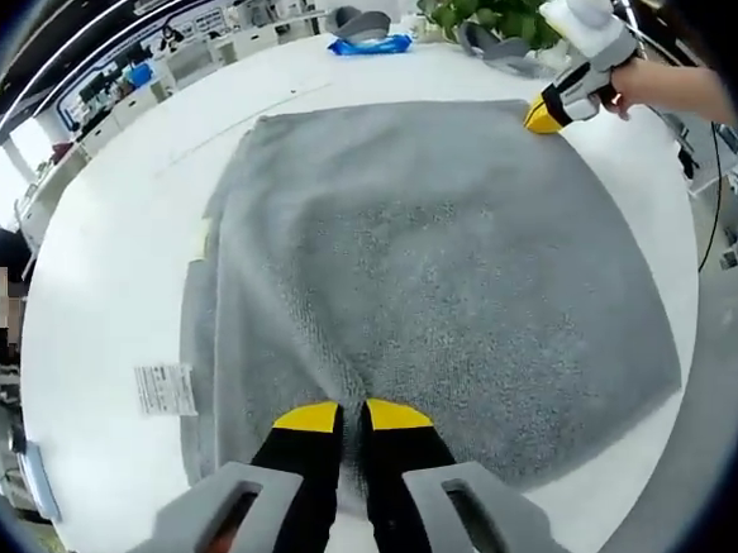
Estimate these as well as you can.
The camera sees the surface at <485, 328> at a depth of 11.8 centimetres.
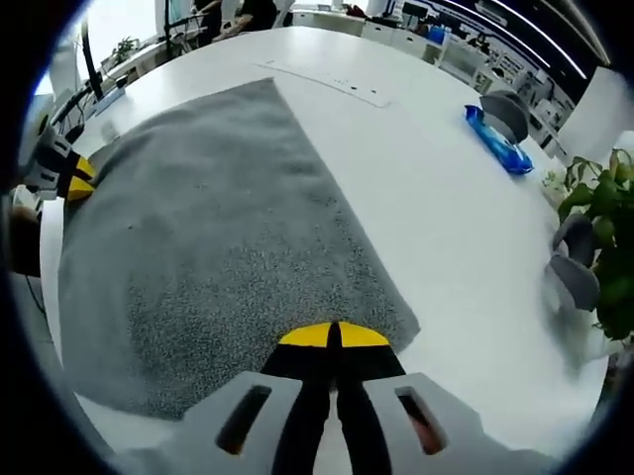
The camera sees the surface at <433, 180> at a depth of 19.6 centimetres.
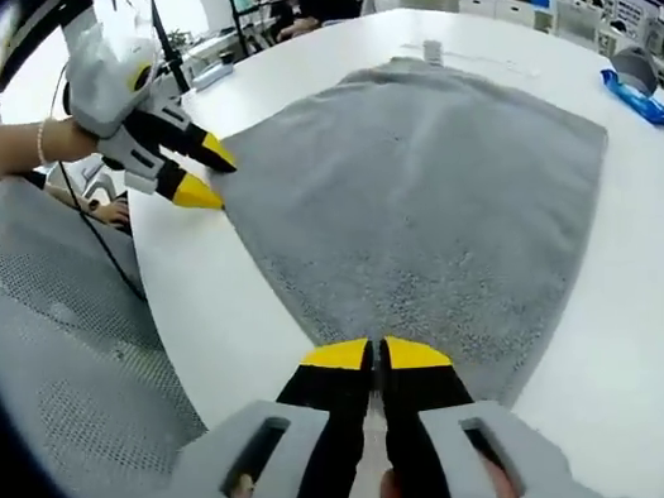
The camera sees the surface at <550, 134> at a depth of 19.1 centimetres.
